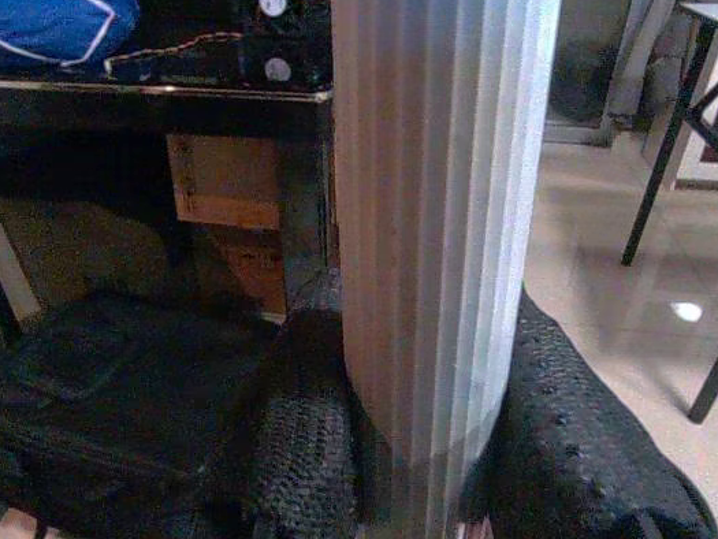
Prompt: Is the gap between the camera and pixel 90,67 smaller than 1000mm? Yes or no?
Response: yes

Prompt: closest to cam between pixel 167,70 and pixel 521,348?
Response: pixel 521,348

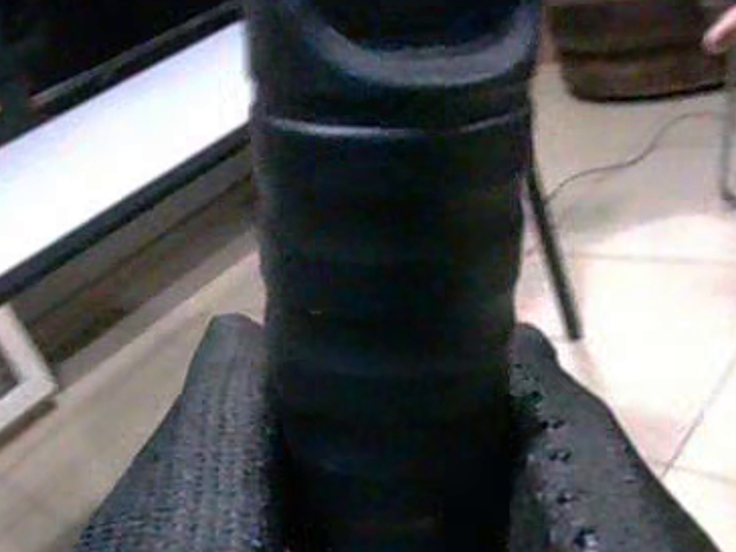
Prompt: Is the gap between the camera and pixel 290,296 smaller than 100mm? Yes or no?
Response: yes

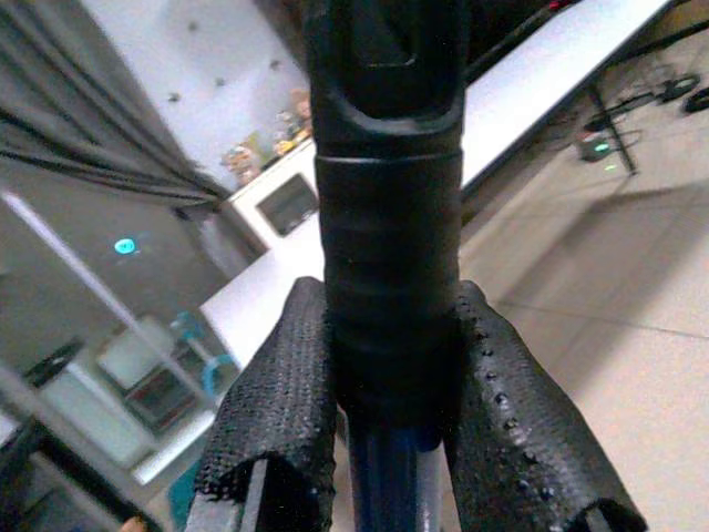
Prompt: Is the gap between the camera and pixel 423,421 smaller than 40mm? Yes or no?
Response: no

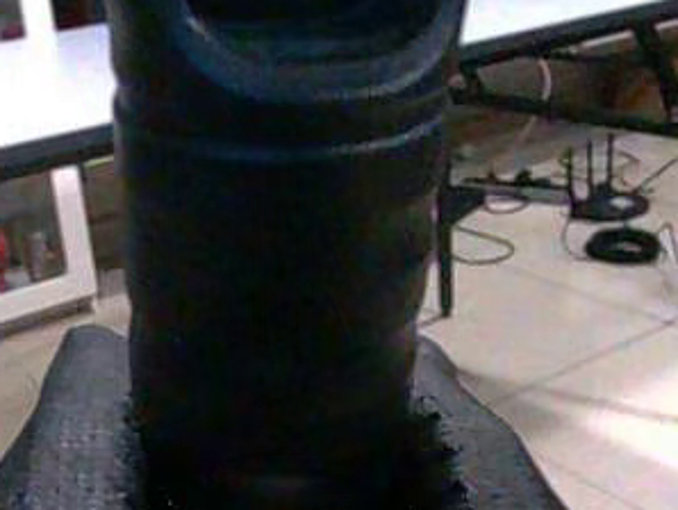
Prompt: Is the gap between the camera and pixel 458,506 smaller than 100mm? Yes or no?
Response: yes

